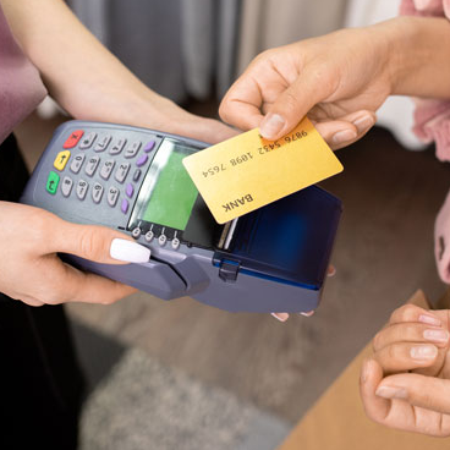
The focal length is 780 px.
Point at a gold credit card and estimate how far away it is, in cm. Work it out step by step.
Pixel: (259, 169)
Edge pixels: (196, 186), (331, 151)
Apparent span = sqrt((331 - 196)^2 + (186 - 151)^2) = 139 px
True span: about 8.3 cm
Distance = focal length * true span / apparent span = 780 * 8.3 / 139 = 46.6 cm
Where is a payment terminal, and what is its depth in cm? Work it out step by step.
Pixel: (185, 223)
Edge pixels: (38, 162), (324, 279)
Apparent span = sqrt((324 - 38)^2 + (279 - 162)^2) = 309 px
True span: about 19.4 cm
Distance = focal length * true span / apparent span = 780 * 19.4 / 309 = 49.0 cm
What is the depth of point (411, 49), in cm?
54.1
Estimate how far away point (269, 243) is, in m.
0.484
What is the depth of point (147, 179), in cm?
49.1
